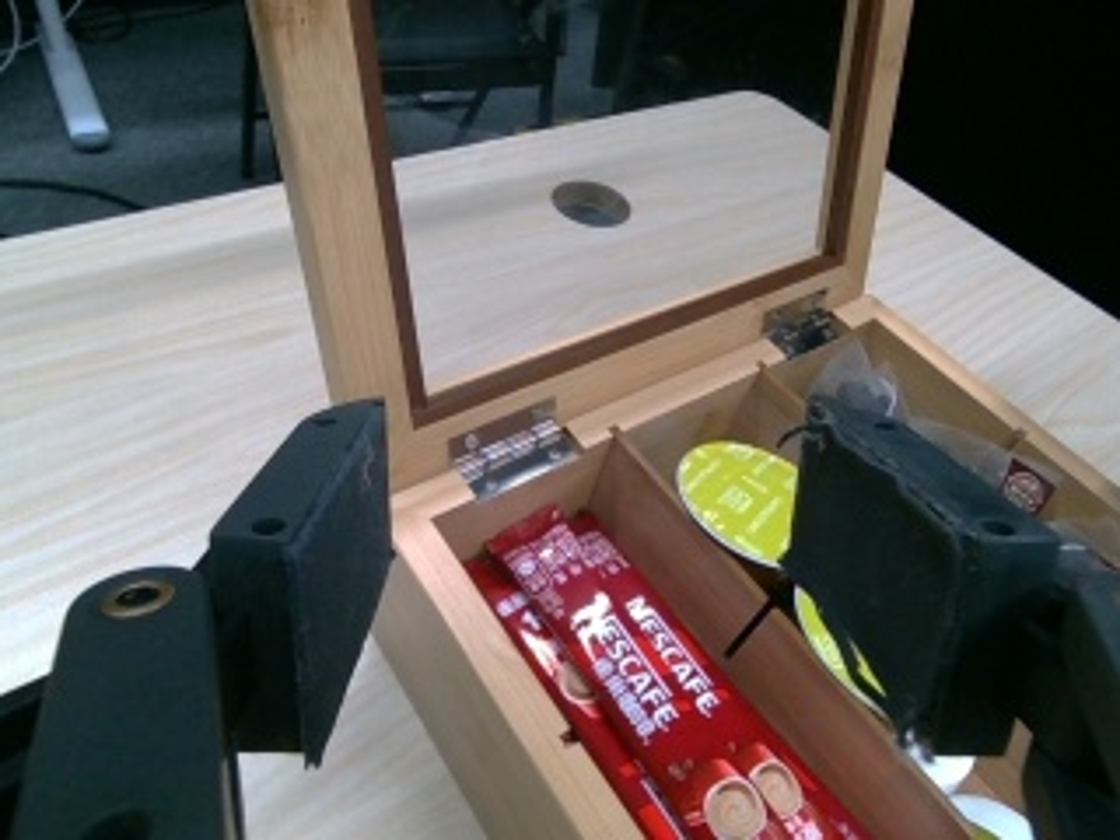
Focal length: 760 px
What gripper opening do I need for the metal hinge at [519, 446] in cm? Number only.
1.9
What distance is the metal hinge at [519, 446] from the camera at in cm? Number only.
23.1
